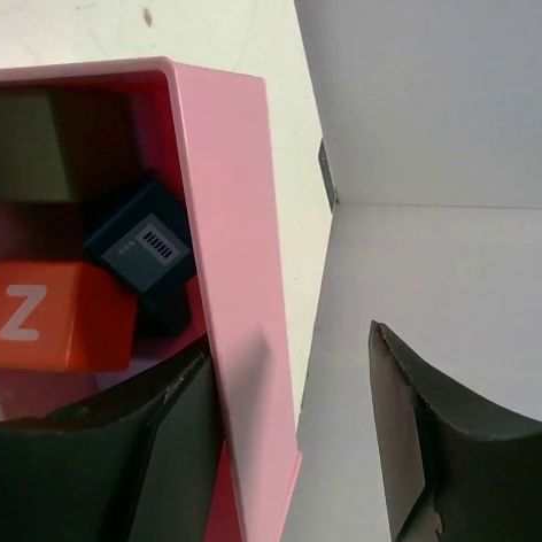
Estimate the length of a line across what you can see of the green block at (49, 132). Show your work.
True span ≈ 2.8 cm
Edge pixels: (49, 89), (51, 201)
Apparent span = √((51 − 49)² + (201 − 89)²) = 112 px
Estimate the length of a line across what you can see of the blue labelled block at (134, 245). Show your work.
True span ≈ 3.1 cm
Edge pixels: (110, 270), (180, 201)
Apparent span = √((180 − 110)² + (270 − 201)²) = 98 px
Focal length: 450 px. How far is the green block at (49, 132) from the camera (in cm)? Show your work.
Distance from the camera = focal length × true span ÷ apparent span = 450 × 2.8 ÷ 112 = 11.2 cm
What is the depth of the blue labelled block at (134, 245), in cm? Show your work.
Distance from the camera = focal length × true span ÷ apparent span = 450 × 3.1 ÷ 98 = 14.2 cm
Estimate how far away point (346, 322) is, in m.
0.601
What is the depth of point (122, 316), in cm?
14.3
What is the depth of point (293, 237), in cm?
43.6
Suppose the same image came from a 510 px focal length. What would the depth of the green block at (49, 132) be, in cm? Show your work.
Distance from the camera = focal length × true span ÷ apparent span = 510 × 2.8 ÷ 112 = 12.8 cm
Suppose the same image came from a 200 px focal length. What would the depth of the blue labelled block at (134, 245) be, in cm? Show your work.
Distance from the camera = focal length × true span ÷ apparent span = 200 × 3.1 ÷ 98 = 6.3 cm
